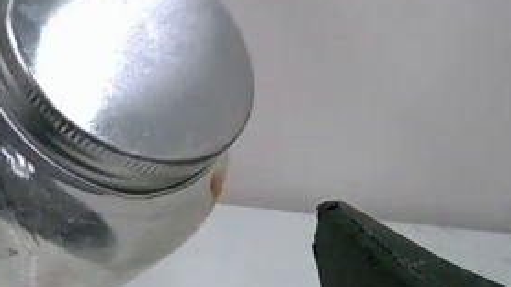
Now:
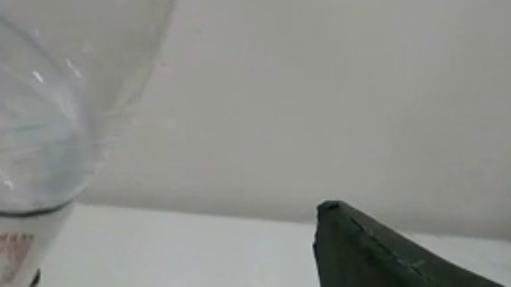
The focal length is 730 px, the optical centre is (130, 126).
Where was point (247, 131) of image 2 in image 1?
[257, 122]
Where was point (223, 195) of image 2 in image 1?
[232, 186]
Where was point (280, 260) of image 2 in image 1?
[288, 249]
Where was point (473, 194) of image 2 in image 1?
[480, 188]
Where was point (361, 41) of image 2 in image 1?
[371, 34]
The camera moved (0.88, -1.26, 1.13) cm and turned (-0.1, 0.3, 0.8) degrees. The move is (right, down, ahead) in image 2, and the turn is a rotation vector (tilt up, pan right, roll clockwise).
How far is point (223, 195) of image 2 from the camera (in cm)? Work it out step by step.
Match in image 1: (232, 186)
Lens distortion: small
Without the rotation = (232, 186) rotated by (0.1, -0.3, -0.8) degrees = (229, 183)
Disparity in y = 183 - 195 = -12 px
Pixels from centre = 183 - 126 = 57 px
Depth = (focal length * move down - pixels from centre * move ahead) / disparity = (730 * (-1.26) - 57 * 1.13) / (-12) = (-919.8 - 64.41) / (-12) = -984.21 / (-12) = 82.0 cm
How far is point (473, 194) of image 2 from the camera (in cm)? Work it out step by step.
Match in image 1: (480, 188)
Lens distortion: small
Without the rotation = (480, 188) rotated by (0.1, -0.3, -0.8) degrees = (476, 182)
Disparity in y = 182 - 194 = -12 px
Pixels from centre = 182 - 126 = 56 px
Depth = (focal length * move down - pixels from centre * move ahead) / disparity = (730 * (-1.26) - 56 * 1.13) / (-12) = (-919.8 - 63.28) / (-12) = -983.08 / (-12) = 81.9 cm
